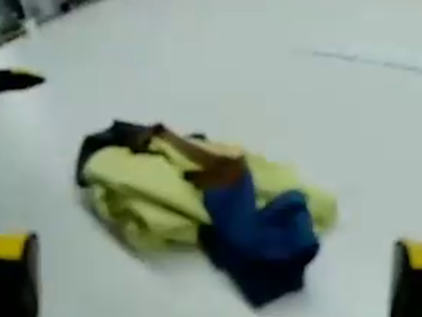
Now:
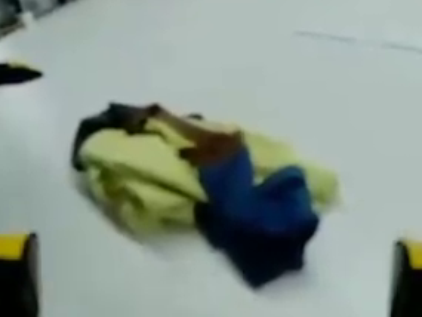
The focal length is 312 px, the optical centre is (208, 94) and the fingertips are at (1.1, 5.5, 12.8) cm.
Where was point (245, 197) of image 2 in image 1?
[248, 221]
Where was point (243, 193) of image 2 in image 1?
[246, 217]
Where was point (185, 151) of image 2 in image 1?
[190, 174]
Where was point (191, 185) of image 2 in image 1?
[196, 208]
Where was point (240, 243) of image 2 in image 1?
[242, 266]
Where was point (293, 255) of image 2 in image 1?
[294, 277]
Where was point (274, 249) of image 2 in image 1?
[276, 272]
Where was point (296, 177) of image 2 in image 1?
[298, 202]
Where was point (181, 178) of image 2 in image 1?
[185, 200]
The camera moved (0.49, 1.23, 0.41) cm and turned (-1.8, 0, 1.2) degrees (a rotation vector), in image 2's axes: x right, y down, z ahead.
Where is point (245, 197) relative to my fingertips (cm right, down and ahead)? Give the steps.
In image 1: (248, 221)
Lens distortion: too large to triangulate
Depth ≈ 20.9 cm
Right of the camera ≈ 2.6 cm
Down from the camera ≈ 7.2 cm
Offset = (right, down, depth) - fingertips = (2.6, 7.2, 20.9) - (1.1, 5.5, 12.8) = (1.5, 1.7, 8.1) cm
If I closed now, would that point be between the fingertips? no
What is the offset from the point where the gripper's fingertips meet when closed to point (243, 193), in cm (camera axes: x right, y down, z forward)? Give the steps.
In image 1: (246, 217)
Lens distortion: too large to triangulate
Depth ≈ 21.2 cm
Right of the camera ≈ 2.5 cm
Down from the camera ≈ 7.0 cm
Offset = (right, down, depth) - fingertips = (2.5, 7.0, 21.2) - (1.1, 5.5, 12.8) = (1.4, 1.5, 8.4) cm
If I closed now, would that point be between the fingertips? no
